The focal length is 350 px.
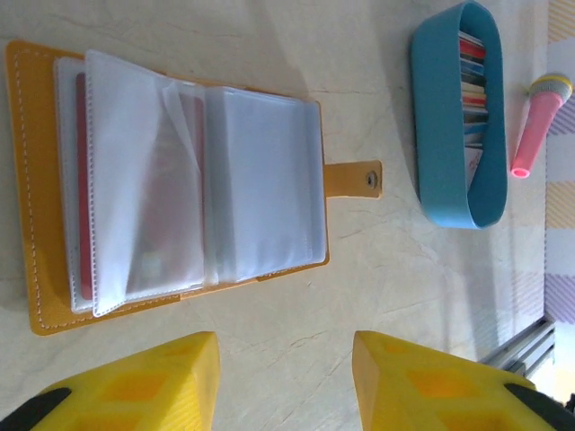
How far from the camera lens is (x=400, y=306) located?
30.0cm

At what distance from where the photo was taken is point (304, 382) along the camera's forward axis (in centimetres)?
22.4

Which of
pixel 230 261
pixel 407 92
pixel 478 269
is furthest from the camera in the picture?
pixel 478 269

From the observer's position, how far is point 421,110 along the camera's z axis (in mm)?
295

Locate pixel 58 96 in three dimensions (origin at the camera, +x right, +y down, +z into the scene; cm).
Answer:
(-8.2, -4.4, 12.8)

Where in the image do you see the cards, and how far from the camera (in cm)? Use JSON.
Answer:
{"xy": [473, 81], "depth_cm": 32.1}

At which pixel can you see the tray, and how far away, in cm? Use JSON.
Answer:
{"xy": [440, 135], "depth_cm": 28.5}

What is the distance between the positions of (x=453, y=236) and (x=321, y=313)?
206 mm

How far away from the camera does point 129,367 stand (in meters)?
0.070

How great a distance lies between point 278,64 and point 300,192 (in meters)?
0.077

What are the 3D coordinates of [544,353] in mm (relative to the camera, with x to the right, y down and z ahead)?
(471, 245, 627)

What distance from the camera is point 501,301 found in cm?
46.9

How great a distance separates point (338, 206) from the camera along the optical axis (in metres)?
0.243

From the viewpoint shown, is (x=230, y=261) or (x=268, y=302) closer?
(x=230, y=261)

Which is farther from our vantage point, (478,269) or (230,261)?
(478,269)

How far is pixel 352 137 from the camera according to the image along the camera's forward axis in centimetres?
25.3

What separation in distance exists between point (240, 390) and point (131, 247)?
10.2cm

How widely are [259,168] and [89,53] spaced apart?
0.088 metres

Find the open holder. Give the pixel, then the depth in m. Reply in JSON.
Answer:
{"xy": [40, 180], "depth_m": 0.125}

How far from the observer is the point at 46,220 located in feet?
0.415
